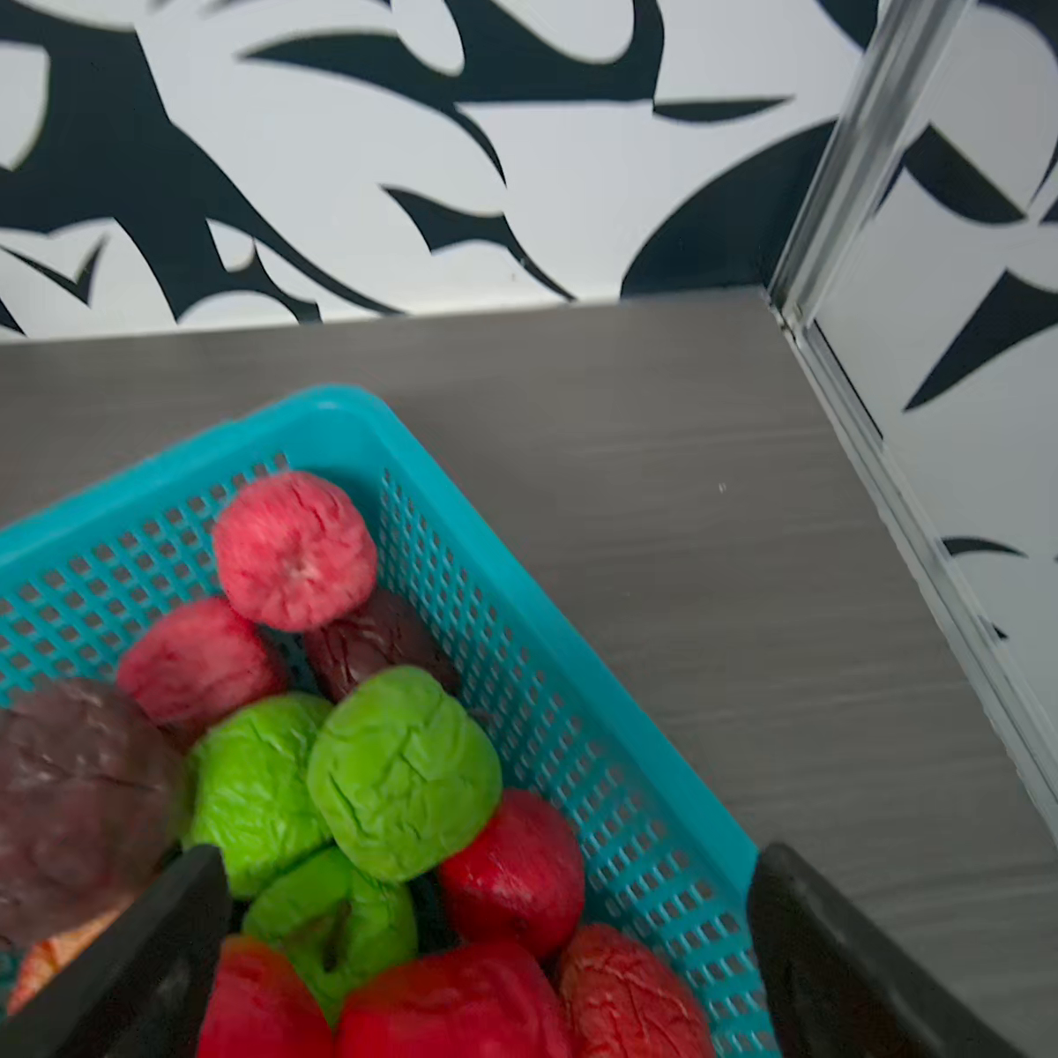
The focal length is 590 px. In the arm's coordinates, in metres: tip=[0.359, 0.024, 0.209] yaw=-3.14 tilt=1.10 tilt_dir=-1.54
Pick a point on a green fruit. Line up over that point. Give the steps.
Green fruit: at (402, 773)
Spot straight below the gripper: (525, 943)
Gap right in the image ≈ -0.040 m
Gap up in the image ≈ 0.040 m
Image right, in the arm's axes = (cos(yaw), sin(yaw)) = (cos(-3.14), sin(-3.14)) = (-1.000, -0.002)
Image up, in the arm's axes = (-sin(yaw), cos(yaw)) = (0.002, -1.000)
Move = gap right × image right + gap up × image up = -0.040 × (-1.000, -0.002) + 0.040 × (0.002, -1.000) = (0.040, -0.040) m
Target = tip + move = (0.359, 0.024) + (0.040, -0.040) = (0.399, -0.016) m
Length of the move = √(0.040² + (-0.040)²) = 0.057 m
Already lined up (within 0.02 m)? 0.057 ≥ 0.02, so no
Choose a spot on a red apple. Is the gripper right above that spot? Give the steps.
Red apple: at (461, 1004)
Spot straight below the gripper: (525, 943)
Gap right in the image ≈ -0.018 m
Gap up in the image ≈ -0.017 m
Image right, in the arm's axes = (cos(yaw), sin(yaw)) = (cos(-3.14), sin(-3.14)) = (-1.000, -0.002)
Image up, in the arm's axes = (-sin(yaw), cos(yaw)) = (0.002, -1.000)
Move = gap right × image right + gap up × image up = -0.018 × (-1.000, -0.002) + (-0.017) × (0.002, -1.000) = (0.018, 0.017) m
Target = tip + move = (0.359, 0.024) + (0.018, 0.017) = (0.377, 0.041) m
Length of the move = √(0.018² + 0.017²) = 0.025 m
Lined up (within 0.02 m)? 0.025 ≥ 0.02, so no
